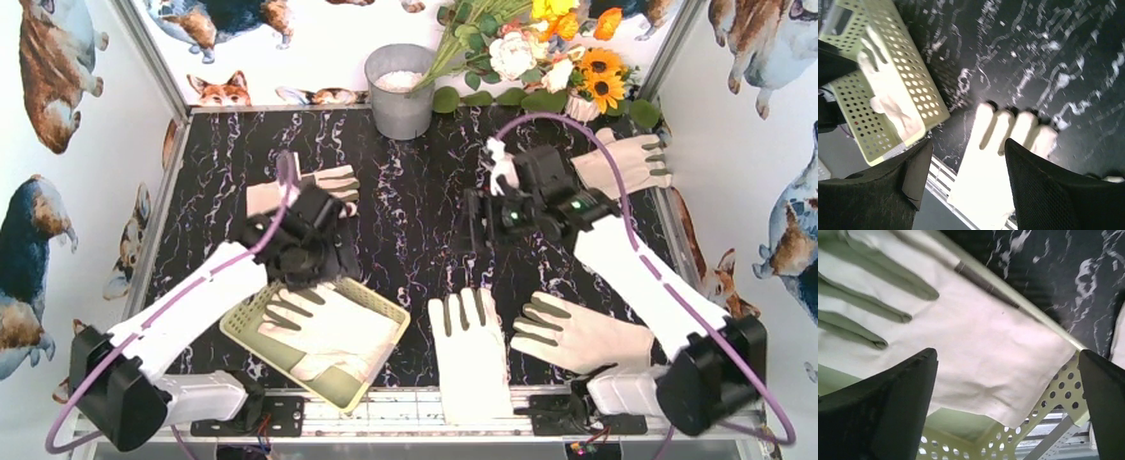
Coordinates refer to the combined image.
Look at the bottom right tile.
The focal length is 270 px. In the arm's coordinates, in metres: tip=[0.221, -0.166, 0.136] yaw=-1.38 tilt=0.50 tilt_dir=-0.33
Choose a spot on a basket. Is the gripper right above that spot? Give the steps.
Basket: pixel (1000, 456)
Going straight down, the gripper lands at: (977, 291)
Offset right in the image: about 0.012 m
Offset up in the image: about -0.183 m
Image right, in the arm's axes = (cos(yaw), sin(yaw)) = (cos(-1.38), sin(-1.38)) = (0.190, -0.982)
Image up, in the arm's axes = (-sin(yaw), cos(yaw)) = (0.982, 0.190)
Move = offset right * image right + offset up * image up = 0.012 * (0.190, -0.982) + (-0.183) * (0.982, 0.190) = (-0.177, -0.047) m
Target = tip + move = (0.221, -0.166) + (-0.177, -0.047) = (0.044, -0.213) m
Length of the move = sqrt((-0.177)^2 + (-0.047)^2) = 0.183 m
Lined up (within 0.02 m)? 0.183 >= 0.02, so no
